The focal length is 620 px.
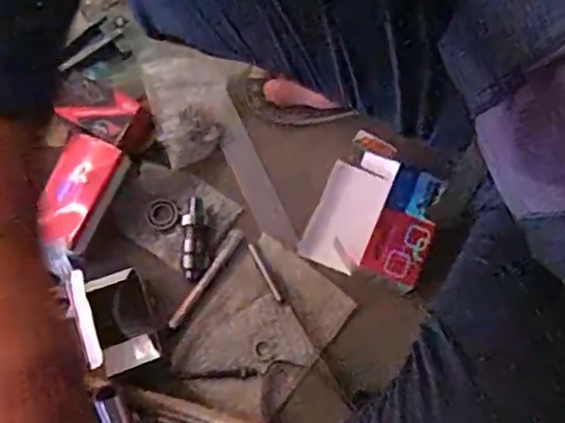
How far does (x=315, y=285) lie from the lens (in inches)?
28.27

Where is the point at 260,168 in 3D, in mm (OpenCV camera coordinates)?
(-26, -52, 760)

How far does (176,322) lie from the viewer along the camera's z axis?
697 millimetres

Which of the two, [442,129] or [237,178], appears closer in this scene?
[442,129]

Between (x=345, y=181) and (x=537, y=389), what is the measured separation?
1.363 ft

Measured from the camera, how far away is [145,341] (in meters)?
0.634

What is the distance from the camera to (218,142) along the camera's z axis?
746 millimetres

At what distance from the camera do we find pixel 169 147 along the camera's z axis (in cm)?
72.1

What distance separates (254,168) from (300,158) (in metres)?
0.058

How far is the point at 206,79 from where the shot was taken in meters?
0.727

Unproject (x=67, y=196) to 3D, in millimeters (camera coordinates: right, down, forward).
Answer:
(-227, -16, 656)

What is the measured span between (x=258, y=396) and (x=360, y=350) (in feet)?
0.405

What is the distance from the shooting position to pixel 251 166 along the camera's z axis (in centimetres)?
75.6

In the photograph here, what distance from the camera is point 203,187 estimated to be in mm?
740

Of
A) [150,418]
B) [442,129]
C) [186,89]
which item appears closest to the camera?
[442,129]

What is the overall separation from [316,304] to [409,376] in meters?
0.319

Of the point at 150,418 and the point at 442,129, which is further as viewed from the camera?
the point at 150,418

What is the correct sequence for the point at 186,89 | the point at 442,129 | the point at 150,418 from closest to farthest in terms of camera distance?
the point at 442,129 < the point at 150,418 < the point at 186,89

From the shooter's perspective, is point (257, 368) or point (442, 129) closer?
point (442, 129)

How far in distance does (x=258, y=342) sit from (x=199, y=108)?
280 mm

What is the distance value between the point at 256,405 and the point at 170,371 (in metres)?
0.101

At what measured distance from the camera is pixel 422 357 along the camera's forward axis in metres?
0.400

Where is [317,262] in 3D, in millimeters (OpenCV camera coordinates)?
(40, 59, 720)
